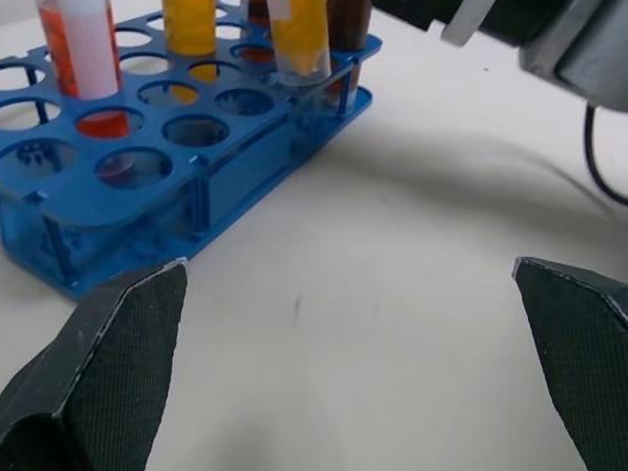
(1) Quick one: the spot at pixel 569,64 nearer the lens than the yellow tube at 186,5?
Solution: Yes.
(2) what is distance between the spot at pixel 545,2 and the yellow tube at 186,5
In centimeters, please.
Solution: 17.4 centimeters.
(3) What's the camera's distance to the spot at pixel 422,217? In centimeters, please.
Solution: 24.7 centimeters.
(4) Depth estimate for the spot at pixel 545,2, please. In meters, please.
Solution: 0.196 meters.
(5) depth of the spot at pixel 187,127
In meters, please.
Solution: 0.213 meters.
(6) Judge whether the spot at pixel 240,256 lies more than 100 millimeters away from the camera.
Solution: Yes.
